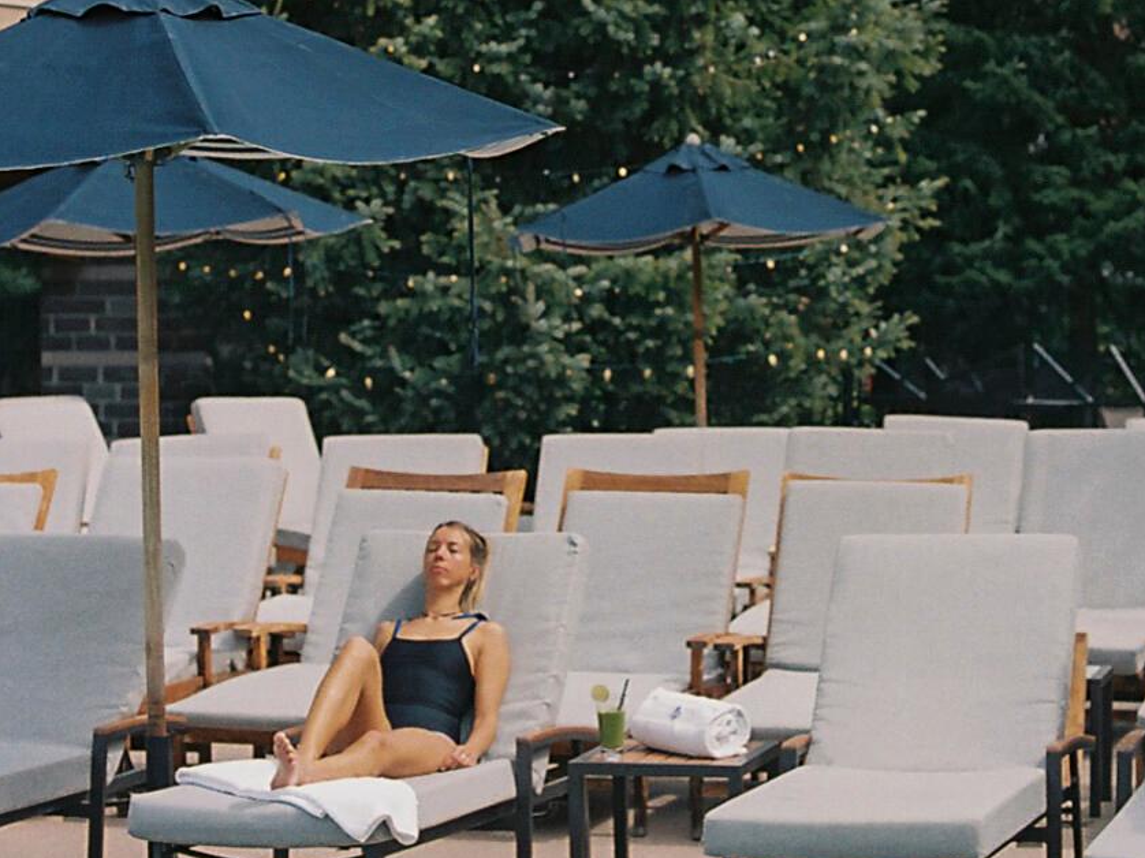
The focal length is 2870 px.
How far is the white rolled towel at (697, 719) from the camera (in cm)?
752.0
